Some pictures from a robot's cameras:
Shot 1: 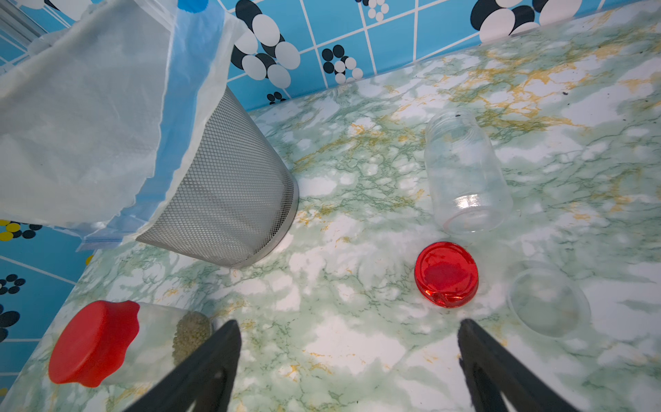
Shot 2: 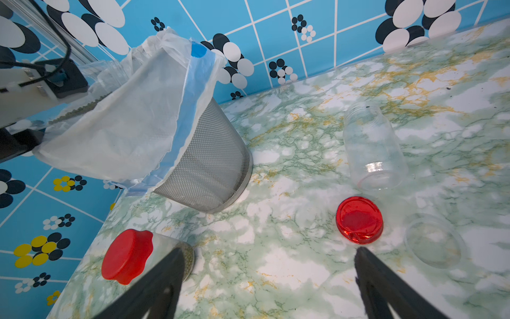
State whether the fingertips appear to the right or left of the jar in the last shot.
left
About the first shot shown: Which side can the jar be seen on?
left
